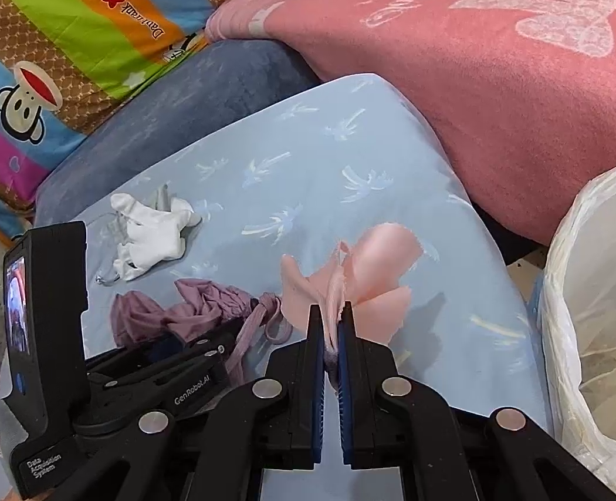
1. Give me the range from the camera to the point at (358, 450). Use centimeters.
Around 6.9 centimeters
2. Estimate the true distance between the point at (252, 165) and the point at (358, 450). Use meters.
Around 0.347 meters
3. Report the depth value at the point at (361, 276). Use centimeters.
Around 14.5 centimeters
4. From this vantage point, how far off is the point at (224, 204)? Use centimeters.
Around 36.0 centimeters
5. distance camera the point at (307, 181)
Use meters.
Around 0.327 meters
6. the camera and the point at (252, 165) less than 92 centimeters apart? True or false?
True
